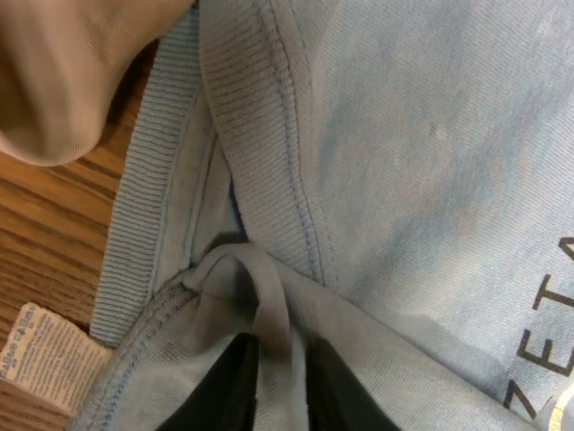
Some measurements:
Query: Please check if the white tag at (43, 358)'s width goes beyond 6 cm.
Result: no
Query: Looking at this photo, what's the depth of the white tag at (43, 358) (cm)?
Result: roughly 11.2 cm
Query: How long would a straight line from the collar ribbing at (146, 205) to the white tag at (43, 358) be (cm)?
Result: roughly 5.6 cm
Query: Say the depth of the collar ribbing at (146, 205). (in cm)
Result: roughly 10.2 cm
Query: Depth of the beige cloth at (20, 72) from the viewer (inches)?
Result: roughly 3.3 in
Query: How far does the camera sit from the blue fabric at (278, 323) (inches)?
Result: roughly 3.7 in
